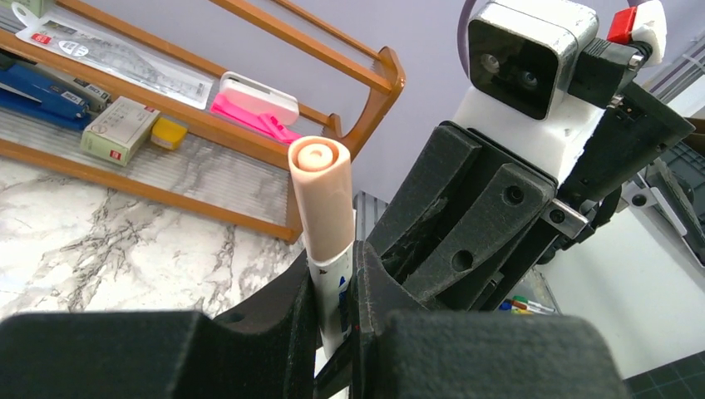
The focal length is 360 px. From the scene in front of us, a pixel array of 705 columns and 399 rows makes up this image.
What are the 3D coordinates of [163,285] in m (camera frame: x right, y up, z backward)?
(-0.225, -0.095, -0.418)

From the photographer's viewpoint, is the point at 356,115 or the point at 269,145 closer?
the point at 269,145

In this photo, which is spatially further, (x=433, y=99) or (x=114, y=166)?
(x=433, y=99)

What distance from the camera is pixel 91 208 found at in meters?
0.43

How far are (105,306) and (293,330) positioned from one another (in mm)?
396

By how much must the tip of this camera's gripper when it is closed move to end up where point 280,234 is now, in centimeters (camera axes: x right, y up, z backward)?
(-10.7, -2.8, -39.6)

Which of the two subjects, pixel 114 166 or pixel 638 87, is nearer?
pixel 638 87

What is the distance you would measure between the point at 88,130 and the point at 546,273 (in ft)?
9.39

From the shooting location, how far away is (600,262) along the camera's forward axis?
7.626ft

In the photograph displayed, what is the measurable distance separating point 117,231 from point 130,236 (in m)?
0.01

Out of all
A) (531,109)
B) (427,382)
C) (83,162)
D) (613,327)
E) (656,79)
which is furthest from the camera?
(613,327)

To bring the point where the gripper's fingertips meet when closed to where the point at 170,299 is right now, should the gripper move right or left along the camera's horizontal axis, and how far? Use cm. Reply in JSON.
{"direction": "left", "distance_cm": 20.6}

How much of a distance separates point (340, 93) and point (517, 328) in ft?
2.10

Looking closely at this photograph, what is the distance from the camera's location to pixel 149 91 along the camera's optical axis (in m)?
0.39

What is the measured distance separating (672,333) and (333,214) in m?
2.50

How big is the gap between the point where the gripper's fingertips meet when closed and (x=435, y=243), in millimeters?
46

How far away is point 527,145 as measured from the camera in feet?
0.52

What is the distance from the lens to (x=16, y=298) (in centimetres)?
33.6

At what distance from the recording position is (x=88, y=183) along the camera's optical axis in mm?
453

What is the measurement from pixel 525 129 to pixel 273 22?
10.93 inches

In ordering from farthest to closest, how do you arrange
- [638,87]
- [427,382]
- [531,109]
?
[638,87], [531,109], [427,382]

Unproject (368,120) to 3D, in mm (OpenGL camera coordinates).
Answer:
(15, 99, -428)

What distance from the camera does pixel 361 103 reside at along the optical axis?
2.124 ft

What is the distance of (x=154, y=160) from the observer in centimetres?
52.8

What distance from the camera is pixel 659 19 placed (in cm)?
13.3

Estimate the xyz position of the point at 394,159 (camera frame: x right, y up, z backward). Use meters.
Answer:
(0.077, 0.089, -0.721)

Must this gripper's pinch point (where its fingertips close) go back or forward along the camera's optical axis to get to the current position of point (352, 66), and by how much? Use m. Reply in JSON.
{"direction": "forward", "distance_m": 0.230}
